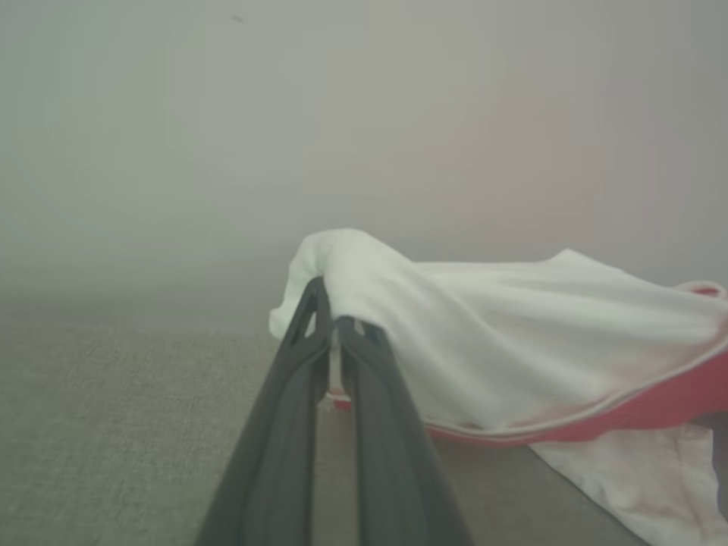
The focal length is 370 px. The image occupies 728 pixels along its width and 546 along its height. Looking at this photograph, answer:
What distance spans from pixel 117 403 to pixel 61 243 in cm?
26.1

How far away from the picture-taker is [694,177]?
1.089ft

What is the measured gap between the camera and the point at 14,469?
0.492 ft

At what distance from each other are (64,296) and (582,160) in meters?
0.52

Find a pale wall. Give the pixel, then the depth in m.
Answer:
[169, 114], 0.297 m

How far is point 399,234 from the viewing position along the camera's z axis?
0.37 meters

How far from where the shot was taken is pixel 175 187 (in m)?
0.34

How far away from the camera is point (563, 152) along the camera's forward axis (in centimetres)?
31.8

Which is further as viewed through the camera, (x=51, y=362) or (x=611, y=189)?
(x=611, y=189)

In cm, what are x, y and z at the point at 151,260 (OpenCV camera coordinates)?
(-22.3, -1.3, 37.7)

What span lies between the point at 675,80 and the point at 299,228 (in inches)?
13.20

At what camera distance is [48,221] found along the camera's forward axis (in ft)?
1.12

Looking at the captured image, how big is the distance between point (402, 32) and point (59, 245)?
376 millimetres

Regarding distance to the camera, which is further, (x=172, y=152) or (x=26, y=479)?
(x=172, y=152)

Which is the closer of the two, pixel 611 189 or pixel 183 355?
pixel 183 355

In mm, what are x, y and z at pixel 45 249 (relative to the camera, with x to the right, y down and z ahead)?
(-320, -23, 352)

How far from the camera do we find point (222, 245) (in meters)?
0.38

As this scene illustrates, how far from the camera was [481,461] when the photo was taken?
0.20 m
